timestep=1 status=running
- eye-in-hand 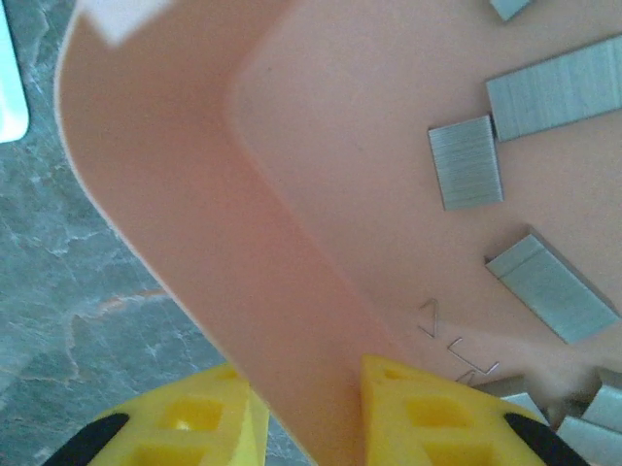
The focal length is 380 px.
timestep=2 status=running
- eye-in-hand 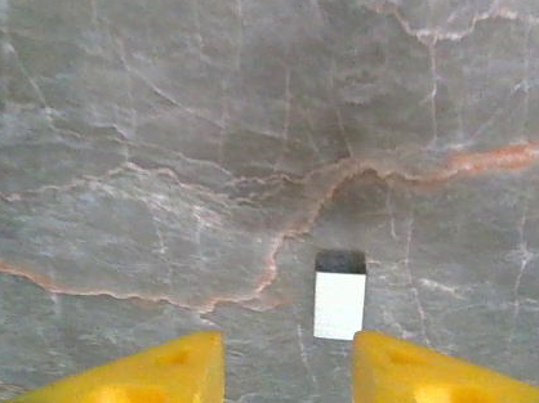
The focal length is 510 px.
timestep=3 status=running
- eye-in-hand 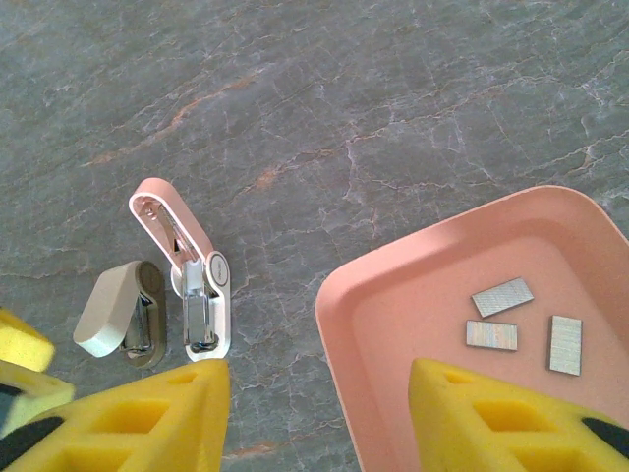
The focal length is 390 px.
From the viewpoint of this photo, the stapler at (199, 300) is 23 centimeters away.
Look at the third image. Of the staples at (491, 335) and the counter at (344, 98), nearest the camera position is the staples.
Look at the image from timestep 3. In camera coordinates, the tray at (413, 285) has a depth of 21 centimeters.
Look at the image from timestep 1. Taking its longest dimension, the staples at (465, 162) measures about 2 centimeters.
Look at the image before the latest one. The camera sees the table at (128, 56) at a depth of 11 centimeters.
